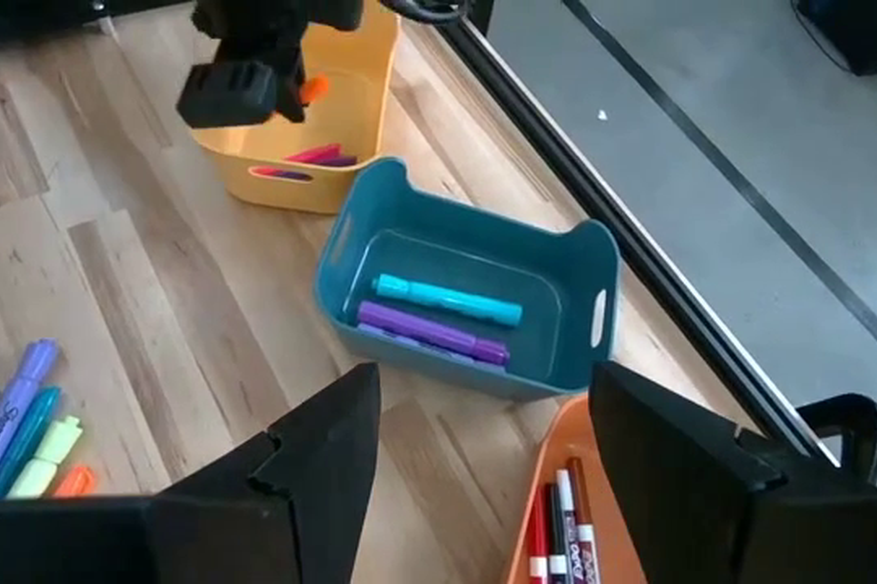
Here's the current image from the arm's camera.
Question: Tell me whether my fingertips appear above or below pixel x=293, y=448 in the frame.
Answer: The fingertips appear above pixel x=293, y=448 in the frame.

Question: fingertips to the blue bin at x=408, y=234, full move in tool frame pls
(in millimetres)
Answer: It's 40mm left, 56mm down and 342mm forward.

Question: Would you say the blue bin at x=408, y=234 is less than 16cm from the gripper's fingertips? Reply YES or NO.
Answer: NO

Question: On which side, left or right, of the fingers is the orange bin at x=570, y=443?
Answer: The answer is right.

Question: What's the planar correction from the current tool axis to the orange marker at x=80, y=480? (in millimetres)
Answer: Move the gripper 238mm left and 170mm down.

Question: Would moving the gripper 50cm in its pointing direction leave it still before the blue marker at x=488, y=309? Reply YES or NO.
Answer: NO

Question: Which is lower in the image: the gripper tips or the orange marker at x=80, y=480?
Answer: The orange marker at x=80, y=480 is lower in the image.

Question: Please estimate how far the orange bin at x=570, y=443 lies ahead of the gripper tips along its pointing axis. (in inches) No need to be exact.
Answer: Still 9in.

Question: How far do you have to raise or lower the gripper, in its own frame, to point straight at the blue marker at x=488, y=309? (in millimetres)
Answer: It's 103mm down in the gripper's frame.

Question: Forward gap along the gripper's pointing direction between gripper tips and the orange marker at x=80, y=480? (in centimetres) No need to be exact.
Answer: Something like 17cm.

